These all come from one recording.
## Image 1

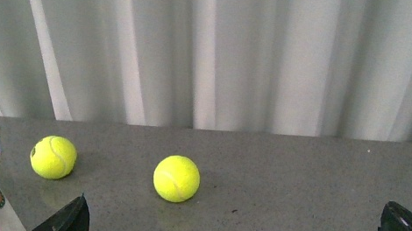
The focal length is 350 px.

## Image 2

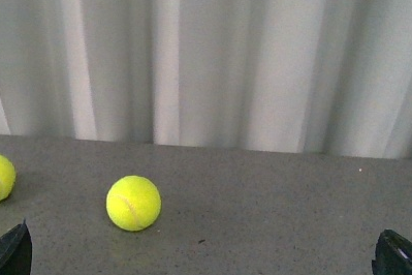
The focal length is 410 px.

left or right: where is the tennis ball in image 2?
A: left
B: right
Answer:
A
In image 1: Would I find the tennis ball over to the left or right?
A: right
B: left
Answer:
B
